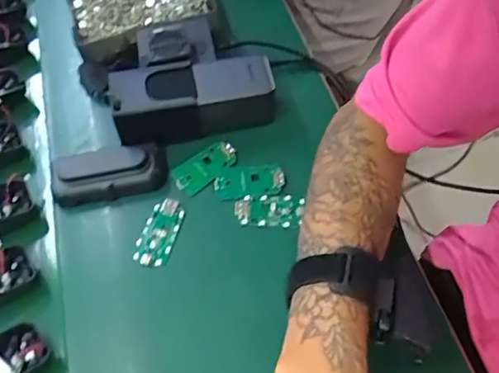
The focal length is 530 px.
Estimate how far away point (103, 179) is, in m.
0.49
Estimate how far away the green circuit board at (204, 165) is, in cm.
50.8
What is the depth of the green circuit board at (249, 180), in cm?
49.6
